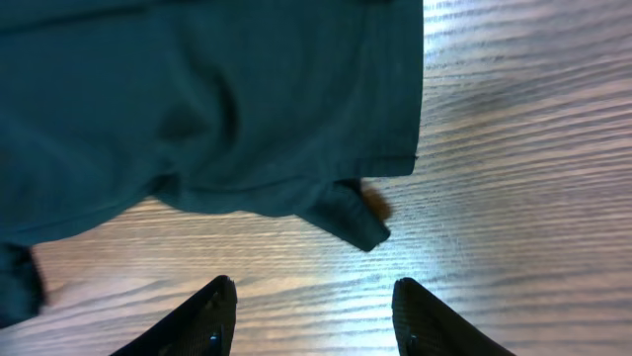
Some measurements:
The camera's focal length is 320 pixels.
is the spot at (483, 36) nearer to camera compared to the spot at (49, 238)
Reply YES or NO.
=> YES
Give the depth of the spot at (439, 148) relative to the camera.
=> Roughly 15.4 cm from the viewpoint.
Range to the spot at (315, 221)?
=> The depth is 17.6 cm.
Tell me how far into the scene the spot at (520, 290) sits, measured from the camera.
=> 16.1 cm or so.
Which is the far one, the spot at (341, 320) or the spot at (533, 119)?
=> The more distant is the spot at (341, 320).
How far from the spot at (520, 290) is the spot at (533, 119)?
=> Roughly 8.6 cm in a straight line.
